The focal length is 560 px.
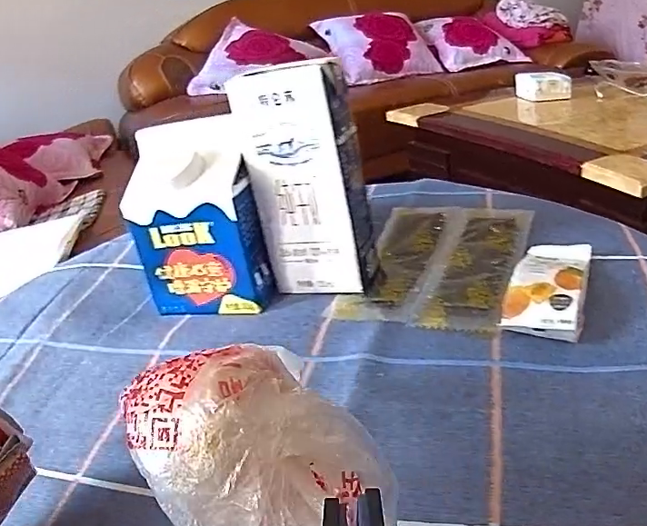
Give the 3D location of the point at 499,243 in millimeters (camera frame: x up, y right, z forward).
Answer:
(14, 104, 325)

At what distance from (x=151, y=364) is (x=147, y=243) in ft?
0.239

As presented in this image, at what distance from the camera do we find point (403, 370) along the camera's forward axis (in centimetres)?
25.6

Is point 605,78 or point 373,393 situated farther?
point 605,78

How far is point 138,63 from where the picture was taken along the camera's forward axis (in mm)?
2297

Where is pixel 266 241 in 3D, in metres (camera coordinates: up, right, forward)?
(0.013, -0.033, 0.325)

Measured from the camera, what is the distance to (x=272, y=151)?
0.980 feet

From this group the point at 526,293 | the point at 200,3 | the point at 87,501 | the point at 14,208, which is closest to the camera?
the point at 87,501

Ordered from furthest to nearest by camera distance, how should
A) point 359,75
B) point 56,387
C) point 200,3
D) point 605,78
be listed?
point 200,3
point 359,75
point 605,78
point 56,387

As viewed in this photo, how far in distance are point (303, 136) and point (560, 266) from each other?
151 millimetres

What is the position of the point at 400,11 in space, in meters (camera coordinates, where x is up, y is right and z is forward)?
(1.266, 0.362, 2.578)

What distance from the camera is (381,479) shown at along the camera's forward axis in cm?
13.7

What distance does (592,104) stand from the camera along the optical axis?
1370 millimetres

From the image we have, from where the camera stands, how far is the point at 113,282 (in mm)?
387

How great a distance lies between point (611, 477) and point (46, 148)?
192.5 cm

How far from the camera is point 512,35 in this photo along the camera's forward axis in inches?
100.91

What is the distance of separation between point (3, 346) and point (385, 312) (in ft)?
0.837

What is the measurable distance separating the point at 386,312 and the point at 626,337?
127 millimetres

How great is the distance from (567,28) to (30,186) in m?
2.612

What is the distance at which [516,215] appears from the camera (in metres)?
0.351

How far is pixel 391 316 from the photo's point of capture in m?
0.296

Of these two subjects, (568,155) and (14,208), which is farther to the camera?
(14,208)
